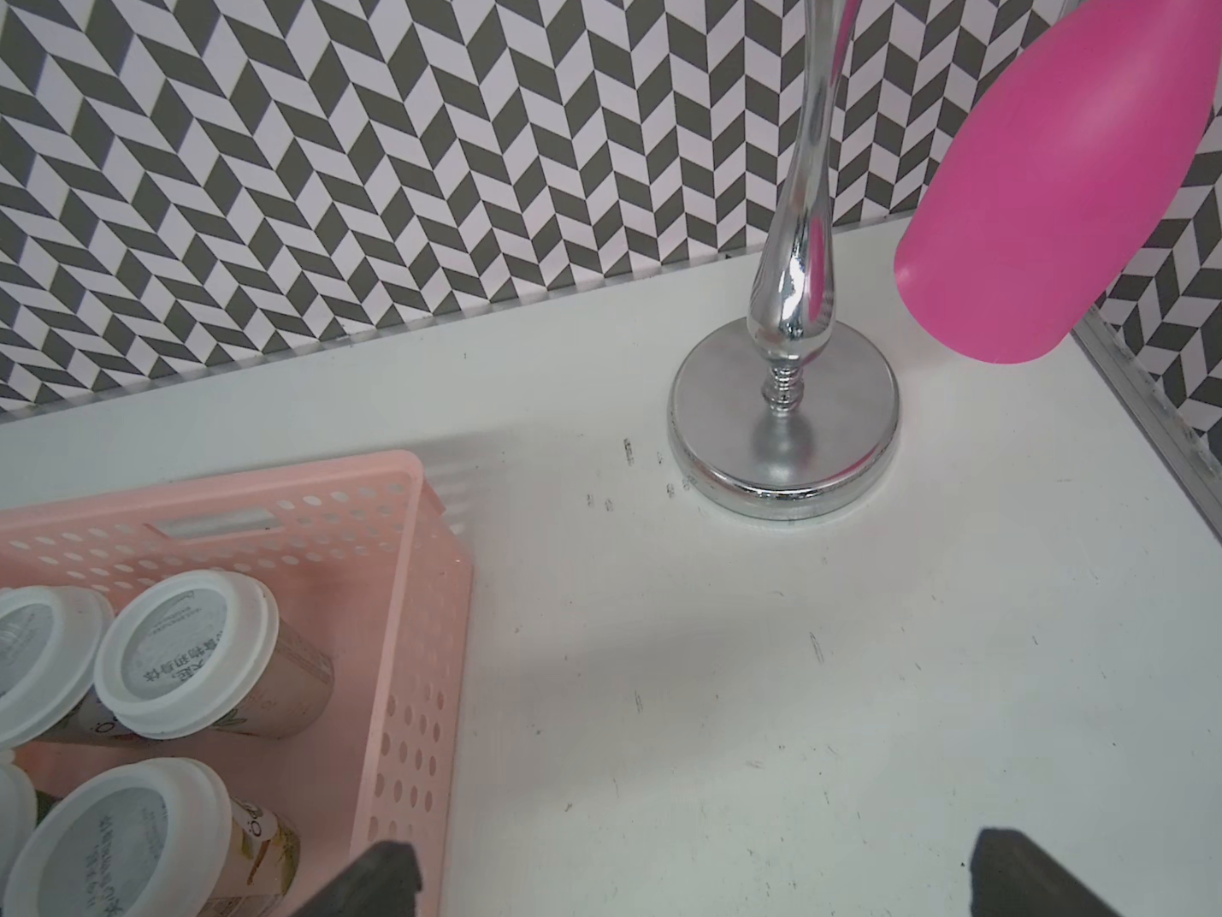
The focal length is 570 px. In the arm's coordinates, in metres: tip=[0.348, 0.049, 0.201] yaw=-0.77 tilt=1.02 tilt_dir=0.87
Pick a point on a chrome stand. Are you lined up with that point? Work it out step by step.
Chrome stand: at (784, 437)
Where the gripper would land if lowered straight down: (704, 890)
Gap right in the picture ≈ 0.058 m
Gap up in the picture ≈ 0.219 m
Picture right, in the arm's axes = (cos(yaw), sin(yaw)) = (cos(-0.77), sin(-0.77)) = (0.718, -0.696)
Picture up, in the arm's axes = (-sin(yaw), cos(yaw)) = (0.696, 0.718)
Move = gap right × picture right + gap up × picture up = 0.058 × (0.718, -0.696) + 0.219 × (0.696, 0.718) = (0.194, 0.117) m
Target = tip + move = (0.348, 0.049) + (0.194, 0.117) = (0.542, 0.166) m
Length of the move = √(0.194² + 0.117²) = 0.227 m
Lined up (within 0.02 m)? 0.227 ≥ 0.02, so no
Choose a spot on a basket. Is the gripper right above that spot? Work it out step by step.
Basket: at (394, 676)
Where the gripper would land if lowered straight down: (704, 890)
Gap right in the picture ≈ -0.126 m
Gap up in the picture ≈ 0.069 m
Picture right, in the arm's axes = (cos(yaw), sin(yaw)) = (cos(-0.77), sin(-0.77)) = (0.718, -0.696)
Picture up, in the arm's axes = (-sin(yaw), cos(yaw)) = (0.696, 0.718)
Move = gap right × picture right + gap up × picture up = -0.126 × (0.718, -0.696) + 0.069 × (0.696, 0.718) = (-0.042, 0.137) m
Target = tip + move = (0.348, 0.049) + (-0.042, 0.137) = (0.306, 0.186) m
Length of the move = √((-0.042)² + 0.137²) = 0.143 m
Lined up (within 0.02 m)? 0.143 ≥ 0.02, so no
